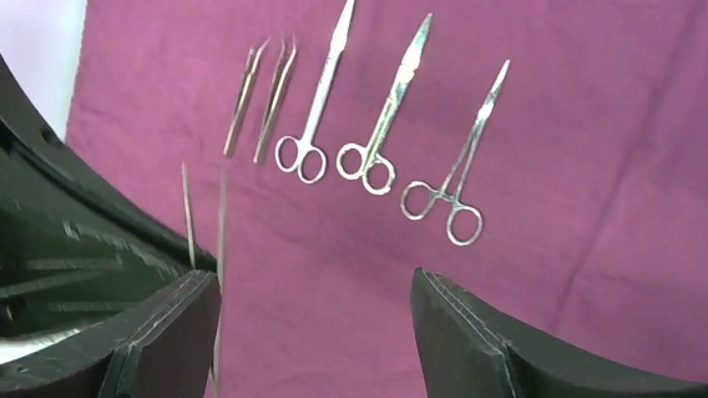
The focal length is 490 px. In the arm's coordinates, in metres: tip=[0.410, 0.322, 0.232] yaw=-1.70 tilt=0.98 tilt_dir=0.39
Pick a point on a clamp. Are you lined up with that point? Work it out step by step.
Clamp: at (461, 160)
Spot straight below the gripper: (507, 225)
Error right in the picture ≈ -0.032 m
Error up in the picture ≈ 0.044 m
Picture right, in the arm's axes = (cos(yaw), sin(yaw)) = (cos(-1.70), sin(-1.70)) = (-0.129, -0.992)
Picture up, in the arm's axes = (-sin(yaw), cos(yaw)) = (0.992, -0.129)
Move = error right × picture right + error up × picture up = -0.032 × (-0.129, -0.992) + 0.044 × (0.992, -0.129) = (0.048, 0.026) m
Goal = tip + move = (0.410, 0.322) + (0.048, 0.026) = (0.458, 0.348) m
Length of the move = √(0.048² + 0.026²) = 0.055 m
Lined up (within 0.02 m)? 0.055 ≥ 0.02, so no
